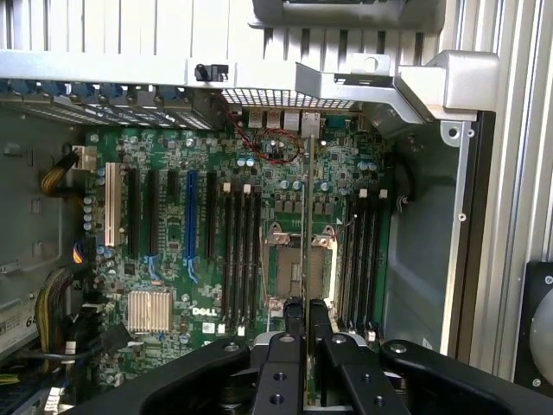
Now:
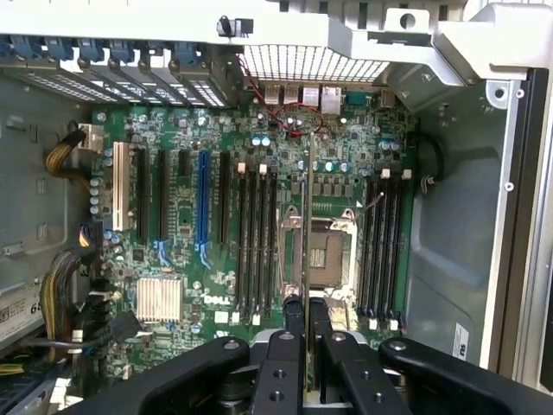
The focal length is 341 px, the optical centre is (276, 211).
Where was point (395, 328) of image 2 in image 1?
[373, 339]
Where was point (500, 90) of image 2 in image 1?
[453, 129]
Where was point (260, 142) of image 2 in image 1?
[245, 162]
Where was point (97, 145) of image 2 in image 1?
[90, 165]
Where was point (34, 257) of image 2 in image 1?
[30, 273]
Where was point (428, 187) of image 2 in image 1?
[402, 206]
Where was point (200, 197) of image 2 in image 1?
[187, 214]
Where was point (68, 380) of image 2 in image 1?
[62, 389]
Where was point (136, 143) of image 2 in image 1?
[128, 163]
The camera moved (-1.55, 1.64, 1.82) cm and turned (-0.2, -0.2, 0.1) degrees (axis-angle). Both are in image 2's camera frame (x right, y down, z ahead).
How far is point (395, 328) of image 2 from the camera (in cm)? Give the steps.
Match in image 1: (373, 339)
Lens distortion: small
Corrected for the turn = (373, 339) rotated by (0.2, 0.2, -0.1) degrees = (374, 338)
Disparity in x = 374 - 395 = -21 px
Pixels from centre = 374 - 276 = 98 px
Depth = (focal length × move right - pixels from centre × move ahead) / disparity = (341 × (-1.55) - 98 × 1.82) / (-21) = (-528.55 - 178.36) / (-21) = -706.91 / (-21) = 33.7 cm
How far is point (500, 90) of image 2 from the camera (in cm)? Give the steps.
Match in image 1: (453, 129)
Lens distortion: small
Corrected for the turn = (453, 129) rotated by (0.2, 0.2, -0.1) degrees = (455, 127)
Disparity in x = 455 - 500 = -45 px
Pixels from centre = 455 - 276 = 179 px
Depth = (focal length × move right - pixels from centre × move ahead) / disparity = (341 × (-1.55) - 179 × 1.82) / (-45) = (-528.55 - 325.78) / (-45) = -854.33 / (-45) = 19.0 cm
